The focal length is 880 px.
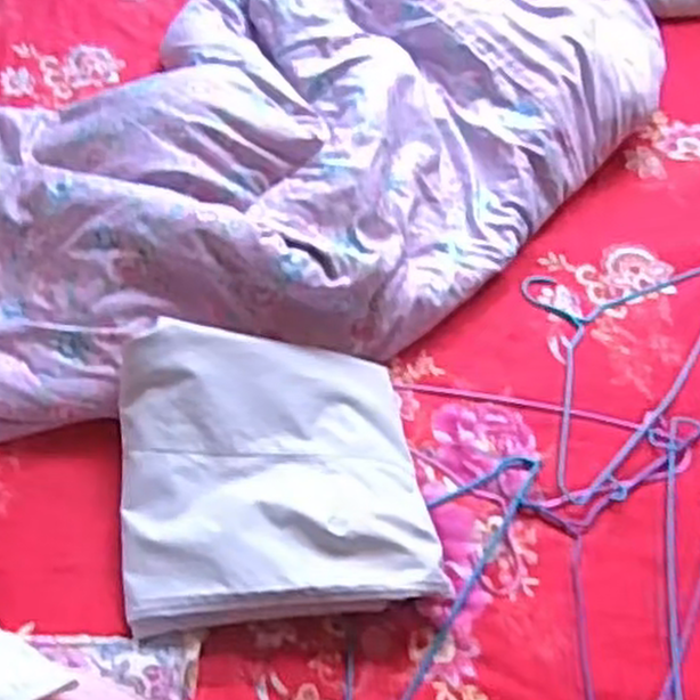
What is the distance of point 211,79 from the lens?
3.683 feet

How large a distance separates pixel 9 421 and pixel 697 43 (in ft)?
3.927

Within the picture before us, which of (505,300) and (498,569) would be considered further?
(505,300)

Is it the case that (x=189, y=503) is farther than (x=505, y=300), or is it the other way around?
(x=505, y=300)

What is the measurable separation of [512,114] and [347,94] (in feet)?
0.758

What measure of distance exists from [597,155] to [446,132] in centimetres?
21.0

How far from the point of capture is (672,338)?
118.1 cm

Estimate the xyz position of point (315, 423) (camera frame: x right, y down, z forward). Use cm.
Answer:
(-4.2, 7.9, 98.2)

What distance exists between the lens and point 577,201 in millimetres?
1250

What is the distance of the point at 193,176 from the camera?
106.9 cm

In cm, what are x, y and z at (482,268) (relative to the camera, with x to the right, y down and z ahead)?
(16.1, -10.5, 113.6)

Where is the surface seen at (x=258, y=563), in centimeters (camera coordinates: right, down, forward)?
(-9.3, 20.9, 87.8)

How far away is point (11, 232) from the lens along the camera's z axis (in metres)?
0.988

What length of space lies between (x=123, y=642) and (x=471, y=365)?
51.9 centimetres

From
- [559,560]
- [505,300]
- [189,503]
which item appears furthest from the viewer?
[505,300]

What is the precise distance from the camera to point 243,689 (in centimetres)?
86.7

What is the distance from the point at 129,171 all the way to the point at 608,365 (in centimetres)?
64.3

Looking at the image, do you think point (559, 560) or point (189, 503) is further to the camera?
point (559, 560)

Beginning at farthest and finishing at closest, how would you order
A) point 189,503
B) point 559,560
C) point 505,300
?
point 505,300
point 559,560
point 189,503

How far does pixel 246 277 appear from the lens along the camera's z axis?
3.275ft

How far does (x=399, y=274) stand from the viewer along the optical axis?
1.065 meters

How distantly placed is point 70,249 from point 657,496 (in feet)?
2.371

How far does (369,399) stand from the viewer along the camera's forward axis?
39.84 inches
